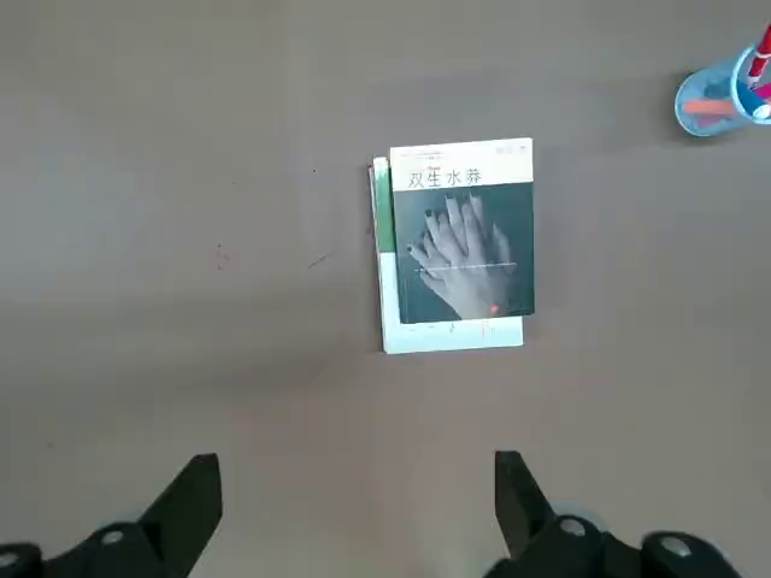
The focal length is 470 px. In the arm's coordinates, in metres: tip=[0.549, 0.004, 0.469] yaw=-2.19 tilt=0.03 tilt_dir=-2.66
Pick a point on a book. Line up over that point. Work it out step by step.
Book: pixel (461, 193)
Spot straight below the gripper: (372, 287)
Gap right in the picture ≈ 0.106 m
Gap up in the picture ≈ 0.117 m
Picture right, in the arm's axes = (cos(yaw), sin(yaw)) = (cos(-2.19), sin(-2.19)) = (-0.580, -0.814)
Picture up, in the arm's axes = (-sin(yaw), cos(yaw)) = (0.814, -0.580)
Move = gap right × picture right + gap up × picture up = 0.106 × (-0.580, -0.814) + 0.117 × (0.814, -0.580) = (0.034, -0.154) m
Goal = tip + move = (0.549, 0.004) + (0.034, -0.154) = (0.583, -0.150) m
Length of the move = √(0.034² + (-0.154)²) = 0.158 m
Lined up already (within 0.02 m)? 0.158 ≥ 0.02, so no
